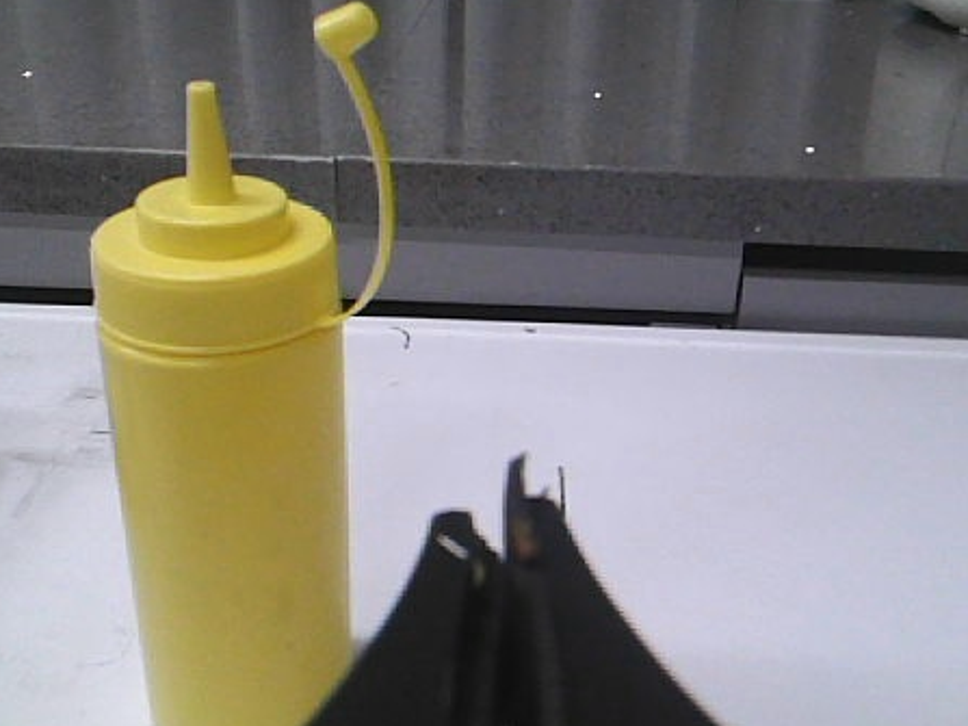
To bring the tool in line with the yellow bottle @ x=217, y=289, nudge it left.
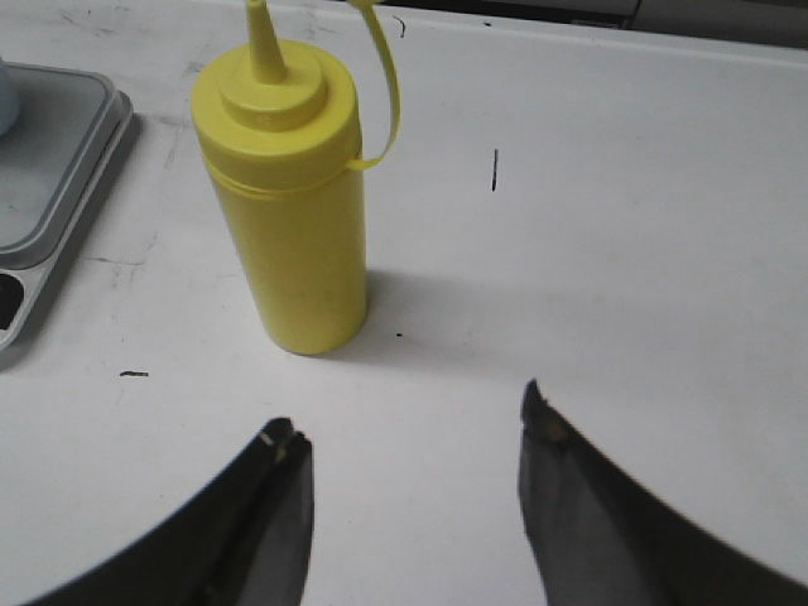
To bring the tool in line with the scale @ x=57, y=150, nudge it left.
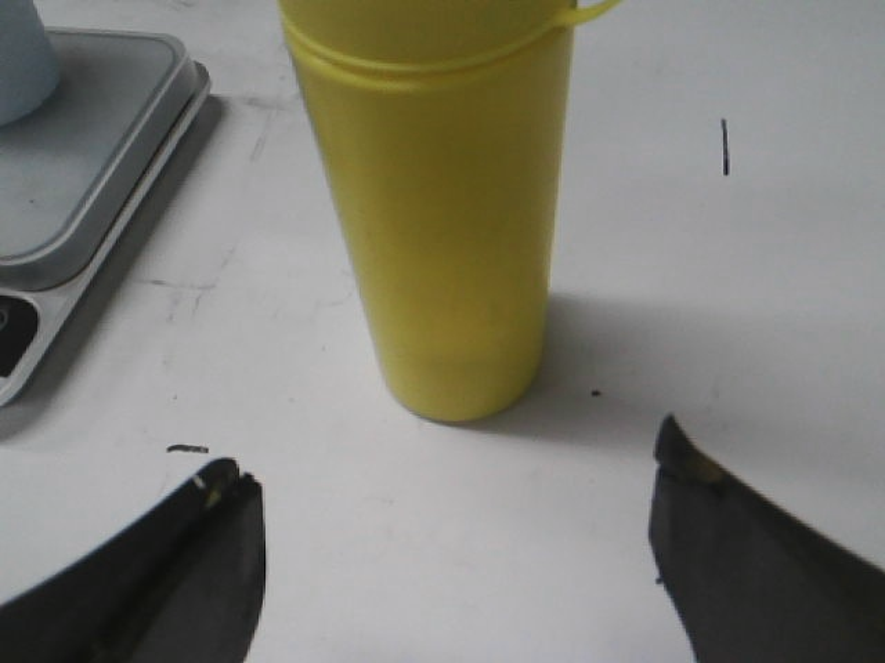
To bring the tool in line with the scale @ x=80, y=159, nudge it left.
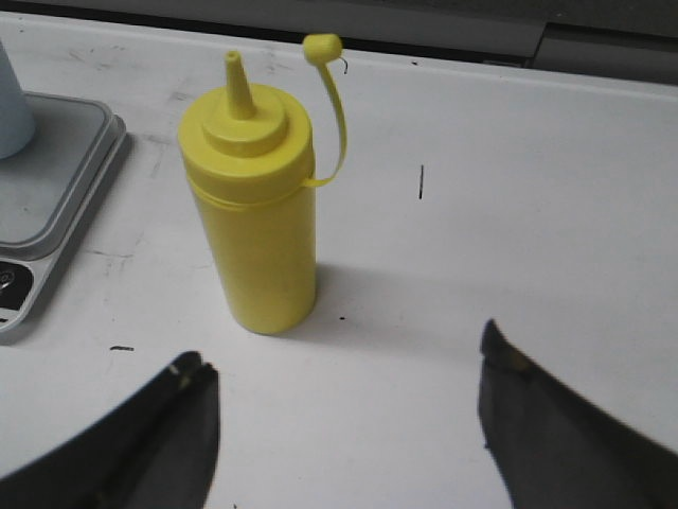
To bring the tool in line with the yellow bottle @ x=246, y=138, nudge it left.
